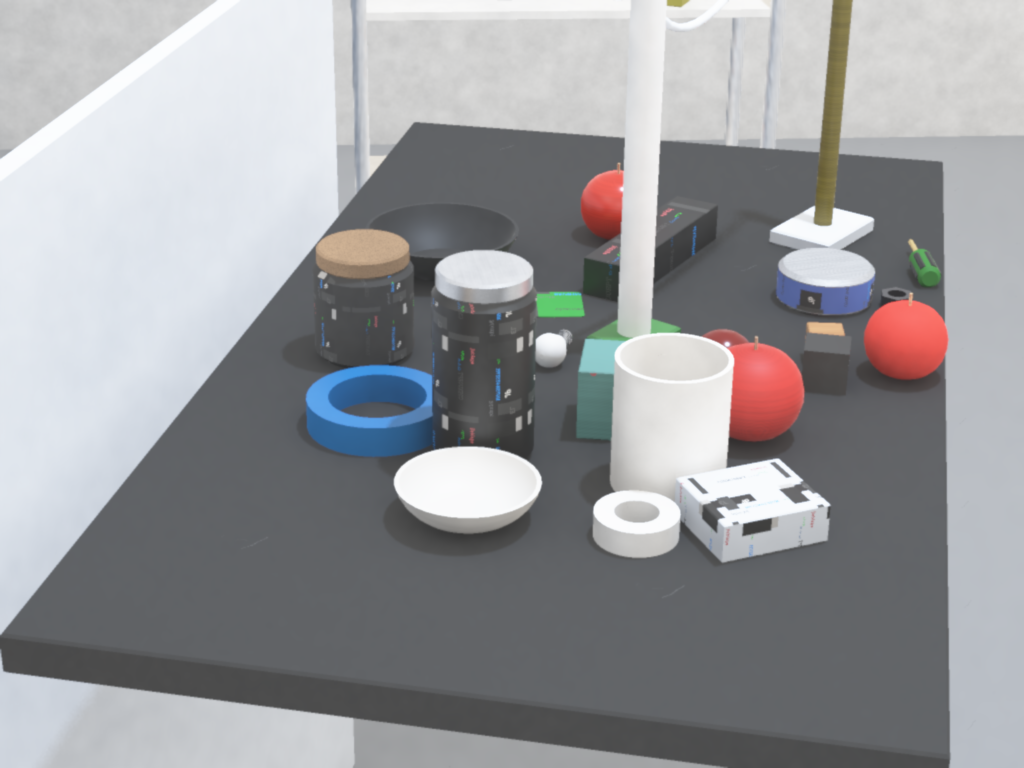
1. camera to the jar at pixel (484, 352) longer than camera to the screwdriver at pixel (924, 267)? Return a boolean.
False
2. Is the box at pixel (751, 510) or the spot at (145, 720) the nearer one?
The box at pixel (751, 510)
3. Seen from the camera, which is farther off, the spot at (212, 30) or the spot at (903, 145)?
The spot at (903, 145)
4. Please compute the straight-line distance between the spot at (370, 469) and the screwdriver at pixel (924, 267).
0.60 m
